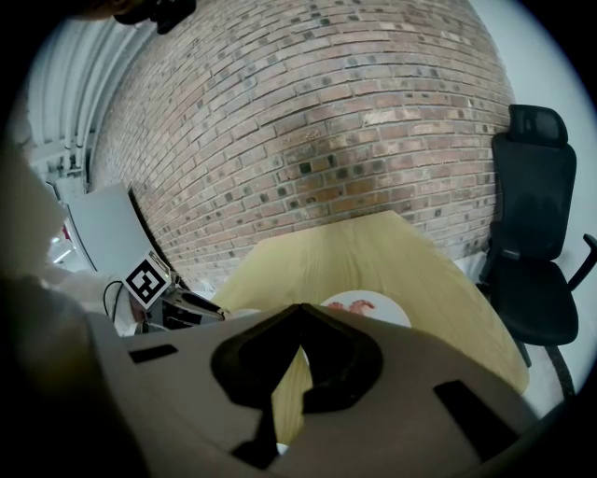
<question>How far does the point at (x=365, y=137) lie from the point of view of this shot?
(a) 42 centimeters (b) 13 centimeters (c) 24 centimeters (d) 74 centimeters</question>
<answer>a</answer>
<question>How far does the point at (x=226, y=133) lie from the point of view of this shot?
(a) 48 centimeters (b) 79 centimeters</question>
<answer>a</answer>
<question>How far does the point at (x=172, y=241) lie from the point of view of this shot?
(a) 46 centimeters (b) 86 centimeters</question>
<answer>b</answer>
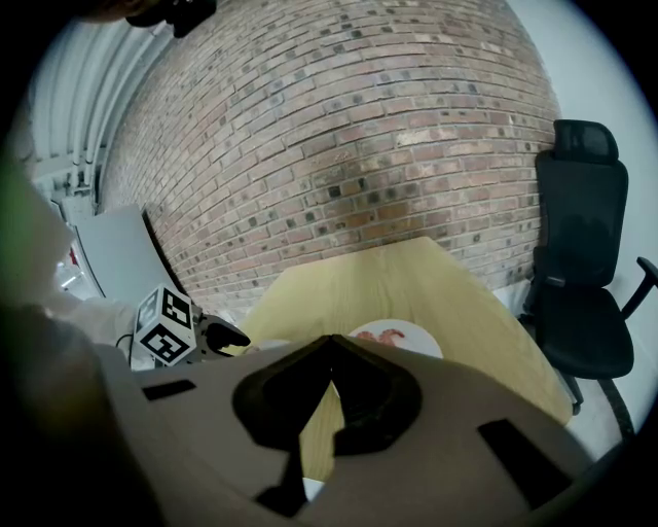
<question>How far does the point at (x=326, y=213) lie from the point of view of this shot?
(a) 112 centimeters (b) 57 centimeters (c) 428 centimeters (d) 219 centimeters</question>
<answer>b</answer>
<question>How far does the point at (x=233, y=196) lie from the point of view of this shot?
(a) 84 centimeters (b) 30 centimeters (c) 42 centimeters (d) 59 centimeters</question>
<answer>d</answer>
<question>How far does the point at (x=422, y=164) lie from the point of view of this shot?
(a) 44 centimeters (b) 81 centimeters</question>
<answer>a</answer>
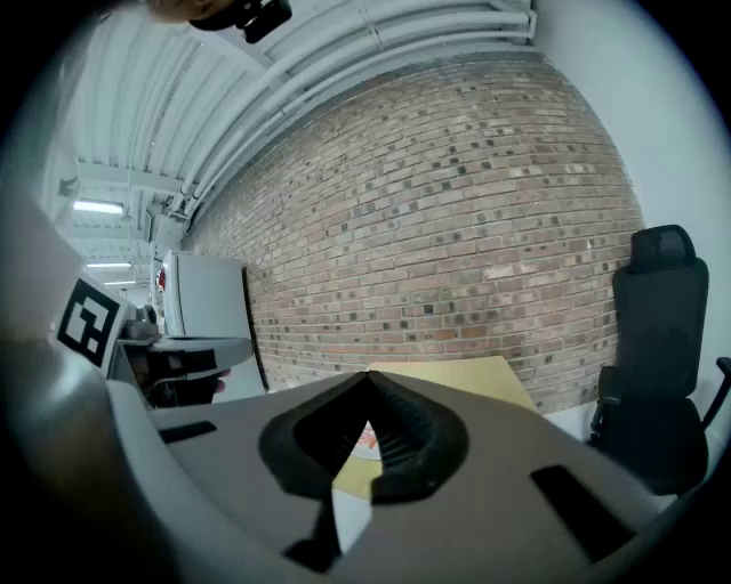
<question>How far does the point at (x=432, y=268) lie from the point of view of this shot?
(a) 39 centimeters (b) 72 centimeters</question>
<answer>b</answer>
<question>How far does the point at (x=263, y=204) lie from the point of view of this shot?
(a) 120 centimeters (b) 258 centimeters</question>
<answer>a</answer>
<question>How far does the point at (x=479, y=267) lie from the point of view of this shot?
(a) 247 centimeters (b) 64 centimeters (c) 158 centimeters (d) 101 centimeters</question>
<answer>b</answer>
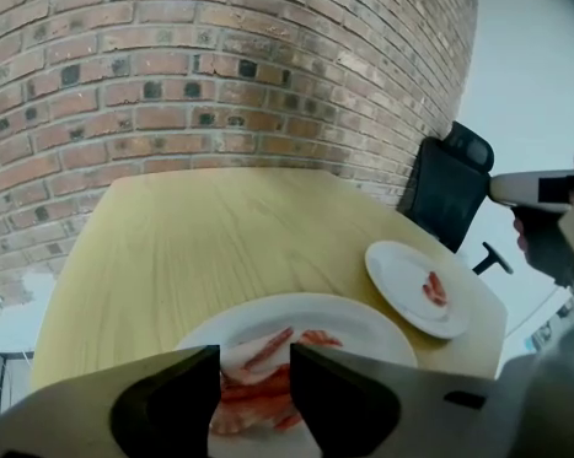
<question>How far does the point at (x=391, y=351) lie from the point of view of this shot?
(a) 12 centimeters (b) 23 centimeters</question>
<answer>a</answer>
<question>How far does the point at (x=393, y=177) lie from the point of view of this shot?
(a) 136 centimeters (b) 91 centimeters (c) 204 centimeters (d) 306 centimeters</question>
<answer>b</answer>
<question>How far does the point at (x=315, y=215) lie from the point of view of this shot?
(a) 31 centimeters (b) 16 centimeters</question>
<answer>a</answer>
